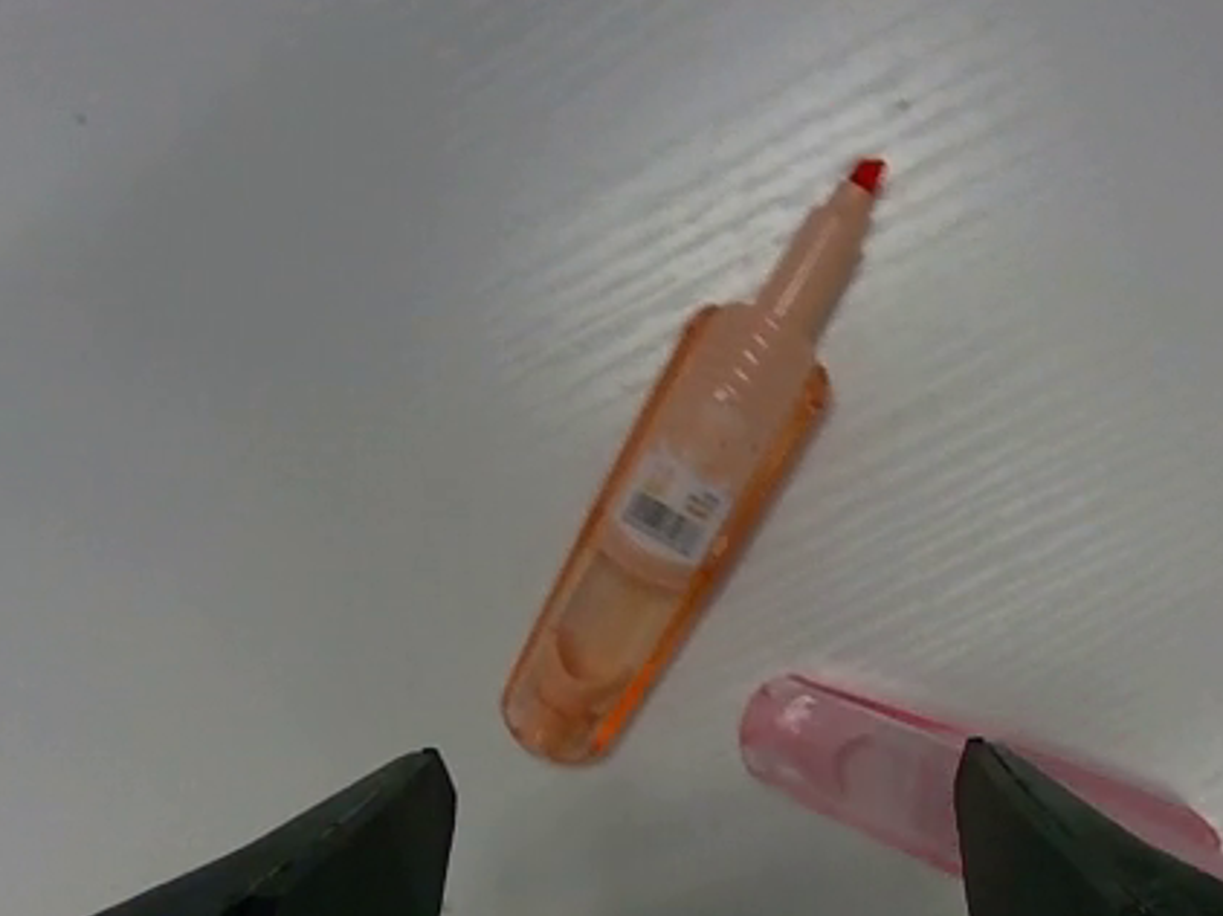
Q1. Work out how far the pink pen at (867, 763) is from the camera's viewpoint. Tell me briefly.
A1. About 8.1 in.

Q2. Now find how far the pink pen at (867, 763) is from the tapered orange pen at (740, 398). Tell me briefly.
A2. ~2.7 in

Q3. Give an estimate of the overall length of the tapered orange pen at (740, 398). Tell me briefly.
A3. 4.8 in end to end.

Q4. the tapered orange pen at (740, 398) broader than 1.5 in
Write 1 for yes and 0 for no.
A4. 0

